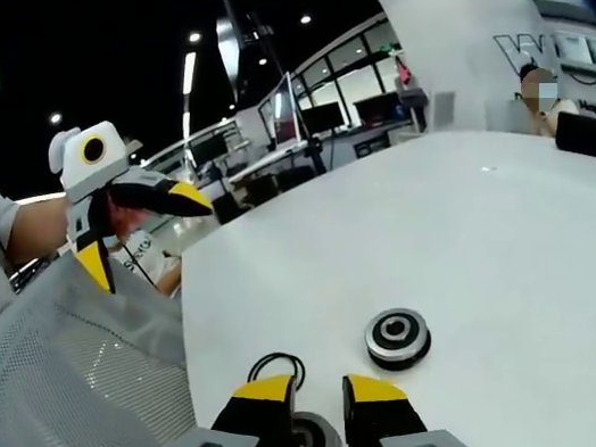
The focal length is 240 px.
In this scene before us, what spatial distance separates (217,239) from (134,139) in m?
4.514

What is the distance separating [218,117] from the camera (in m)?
4.542

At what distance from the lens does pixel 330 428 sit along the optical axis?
91mm

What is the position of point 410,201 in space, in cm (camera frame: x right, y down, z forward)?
(17.5, -3.8, 34.9)

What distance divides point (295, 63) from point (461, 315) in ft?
15.217

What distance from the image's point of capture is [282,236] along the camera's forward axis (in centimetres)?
40.4

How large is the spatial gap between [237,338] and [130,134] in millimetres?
4654

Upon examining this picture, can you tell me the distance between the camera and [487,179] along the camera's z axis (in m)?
0.330

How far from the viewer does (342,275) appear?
0.242 meters

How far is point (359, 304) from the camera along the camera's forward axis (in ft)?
0.638

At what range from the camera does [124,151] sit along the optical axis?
0.660 ft

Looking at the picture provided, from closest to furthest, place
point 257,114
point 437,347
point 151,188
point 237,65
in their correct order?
point 437,347
point 151,188
point 237,65
point 257,114

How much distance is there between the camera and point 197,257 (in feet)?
1.600

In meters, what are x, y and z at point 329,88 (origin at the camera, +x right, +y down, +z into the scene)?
(0.496, -2.452, 3.807)

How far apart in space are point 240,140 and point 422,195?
191.91 inches

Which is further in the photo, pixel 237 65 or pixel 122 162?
pixel 237 65

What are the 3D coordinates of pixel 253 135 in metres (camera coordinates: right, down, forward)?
(-0.968, -1.872, 4.826)

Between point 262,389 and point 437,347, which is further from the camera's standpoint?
point 437,347

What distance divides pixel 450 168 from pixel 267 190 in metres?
2.760

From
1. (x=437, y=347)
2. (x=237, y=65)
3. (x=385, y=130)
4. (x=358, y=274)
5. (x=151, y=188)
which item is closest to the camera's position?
(x=437, y=347)

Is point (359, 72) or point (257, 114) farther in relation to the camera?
point (257, 114)

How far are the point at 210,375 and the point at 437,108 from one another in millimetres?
1892

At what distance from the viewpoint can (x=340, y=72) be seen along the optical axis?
344.3 centimetres
